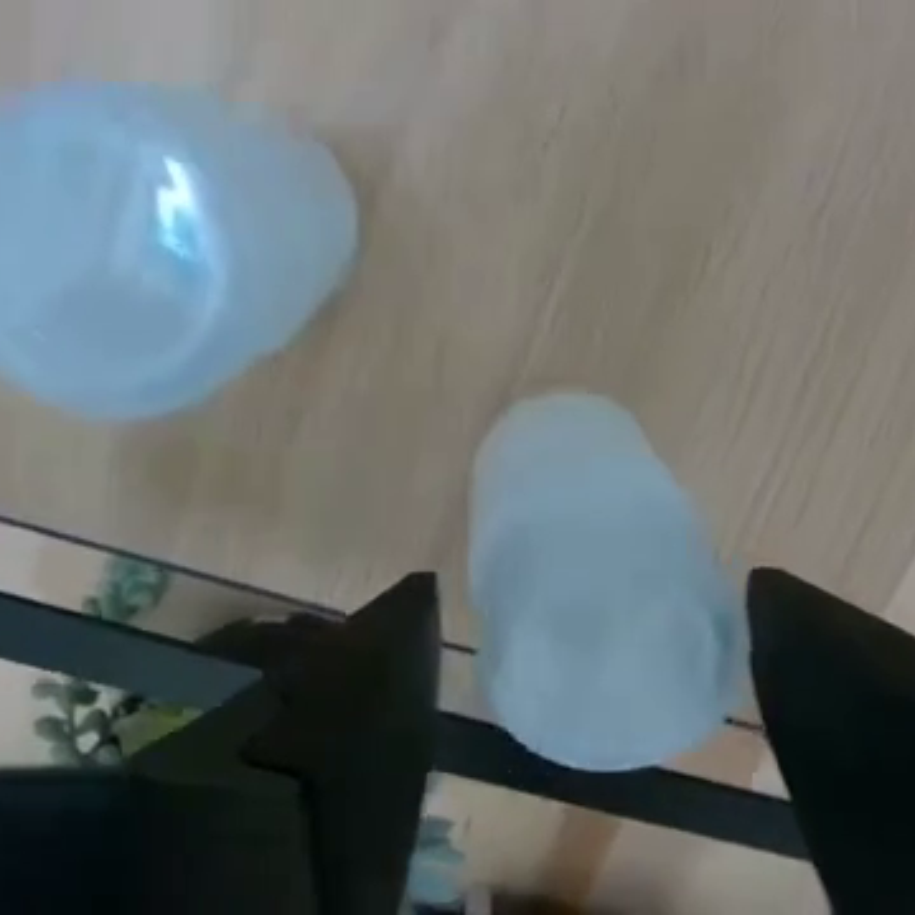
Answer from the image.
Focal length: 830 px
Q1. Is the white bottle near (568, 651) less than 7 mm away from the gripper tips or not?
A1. Nope.

